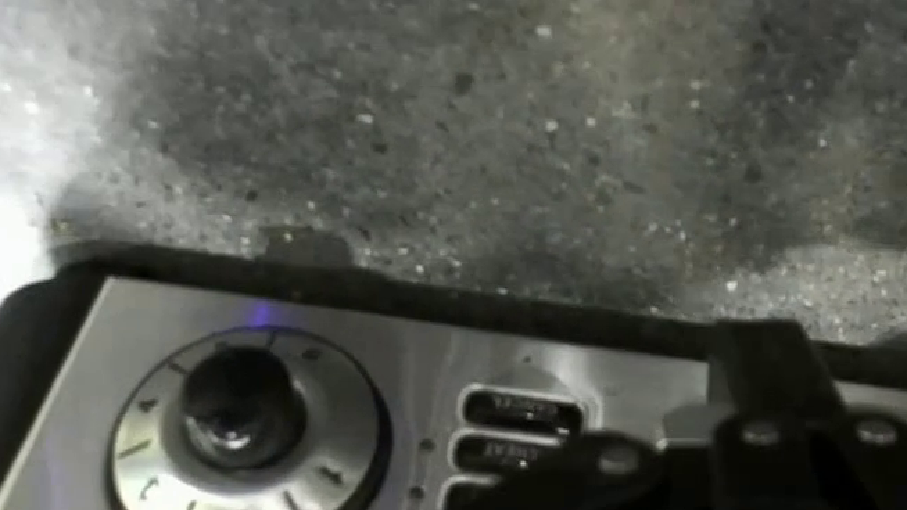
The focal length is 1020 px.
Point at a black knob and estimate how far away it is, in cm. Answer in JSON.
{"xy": [243, 405], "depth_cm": 17.4}
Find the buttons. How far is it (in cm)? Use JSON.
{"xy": [520, 413], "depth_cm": 20.7}
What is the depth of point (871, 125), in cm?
18.1
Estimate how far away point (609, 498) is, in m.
0.113
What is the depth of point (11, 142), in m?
0.202
